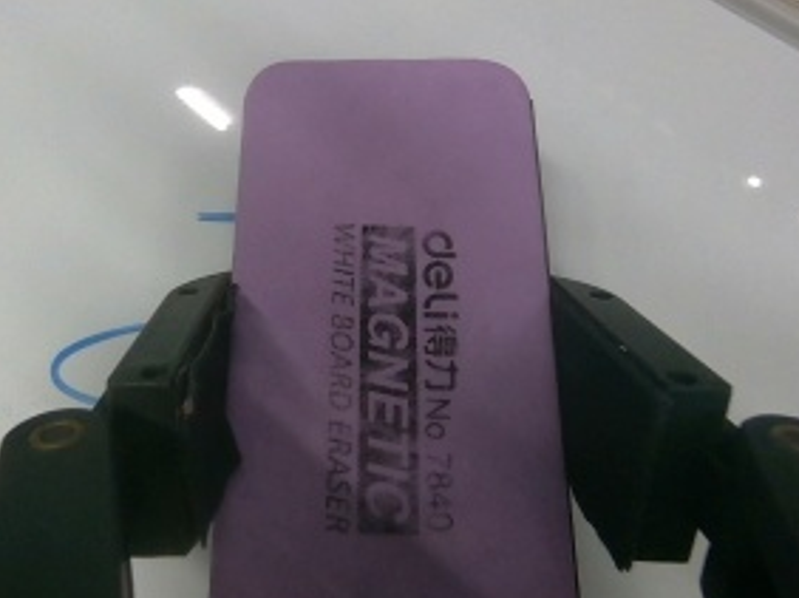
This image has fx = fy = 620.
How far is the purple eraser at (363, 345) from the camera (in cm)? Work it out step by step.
Real size ~ 4.3 cm
Opposite edges: (233, 345), (551, 345)
Size in the image = 551 - 233 = 318 px
Distance = focal length * real size / size in the image = 620 * 4.3 / 318 = 8.4 cm
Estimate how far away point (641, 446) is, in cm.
6.8
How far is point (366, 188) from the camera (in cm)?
8.9
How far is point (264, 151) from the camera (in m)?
0.091
